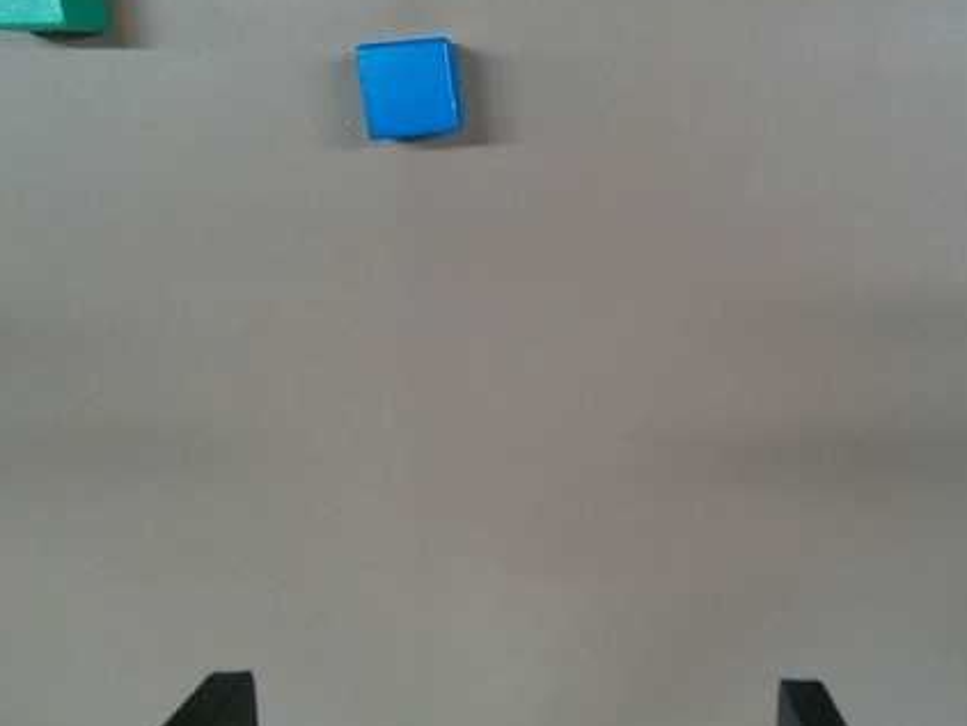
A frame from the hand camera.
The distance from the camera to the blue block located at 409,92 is 47.0cm.
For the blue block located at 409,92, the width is 5.4cm.
